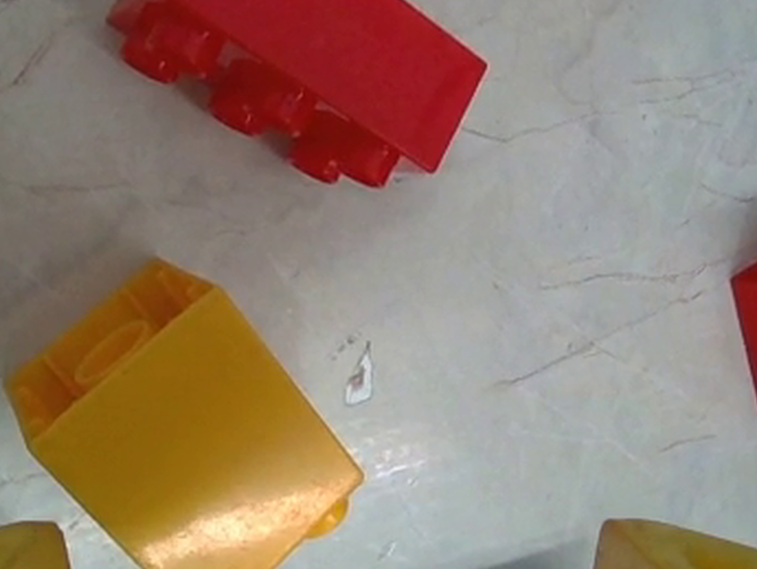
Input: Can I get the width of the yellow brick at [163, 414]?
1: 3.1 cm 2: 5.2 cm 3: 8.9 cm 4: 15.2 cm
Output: 1
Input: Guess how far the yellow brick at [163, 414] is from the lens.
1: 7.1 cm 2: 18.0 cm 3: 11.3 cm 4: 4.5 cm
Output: 3
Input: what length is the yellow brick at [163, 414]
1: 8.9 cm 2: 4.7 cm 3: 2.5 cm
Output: 2
